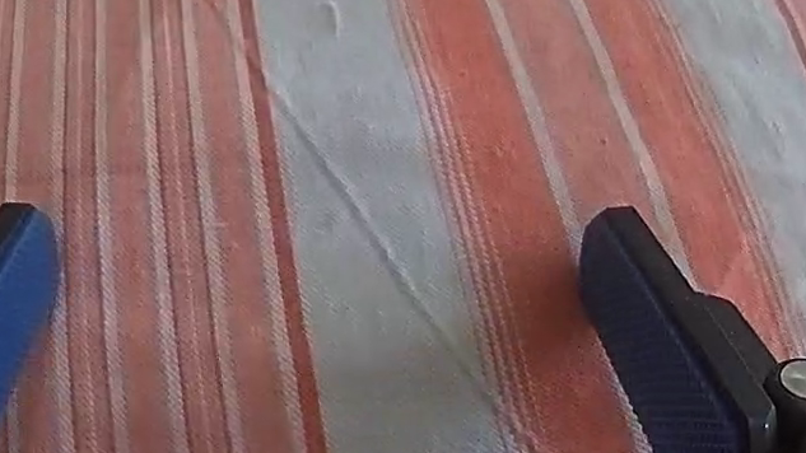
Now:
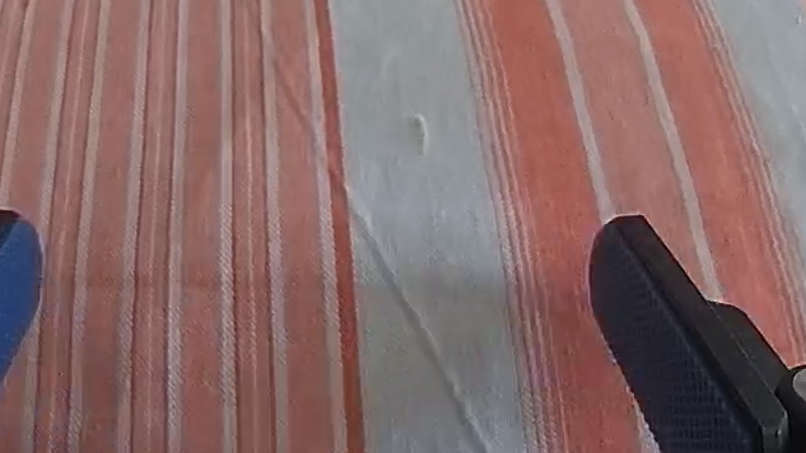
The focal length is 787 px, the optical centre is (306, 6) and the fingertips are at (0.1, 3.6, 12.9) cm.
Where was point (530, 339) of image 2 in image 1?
[458, 199]
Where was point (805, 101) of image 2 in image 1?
out of view
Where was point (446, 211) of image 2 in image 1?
[362, 85]
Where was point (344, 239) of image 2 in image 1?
[265, 119]
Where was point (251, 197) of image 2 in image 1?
[172, 86]
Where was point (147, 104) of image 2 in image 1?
[68, 14]
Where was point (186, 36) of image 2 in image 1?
out of view
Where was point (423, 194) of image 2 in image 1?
[338, 71]
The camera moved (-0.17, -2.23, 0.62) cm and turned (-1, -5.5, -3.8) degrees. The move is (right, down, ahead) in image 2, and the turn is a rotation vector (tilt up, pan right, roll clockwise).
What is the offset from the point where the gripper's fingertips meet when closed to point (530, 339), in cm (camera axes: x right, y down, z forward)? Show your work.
Same point in image 1: (458, 199)
Lens distortion: too large to triangulate
Estimated depth ≈ 11.5 cm
Right of the camera ≈ 3.6 cm
Down from the camera ≈ 5.4 cm
Offset = (right, down, depth) − fingertips = (3.6, 5.4, 11.5) − (0.1, 3.6, 12.9) = (3.5, 1.8, -1.4) cm
Between the fingers? maybe
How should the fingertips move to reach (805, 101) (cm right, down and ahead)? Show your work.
Same point in image 1: out of view, so can't triangulate
Estimated depth ≈ 13.6 cm
Right of the camera ≈ 10.1 cm
Down from the camera ≈ 1.9 cm
Offset = (right, down, depth) − fingertips = (10.1, 1.9, 13.6) − (0.1, 3.6, 12.9) = (10.0, -1.7, 0.7) cm
Between the fingers? no
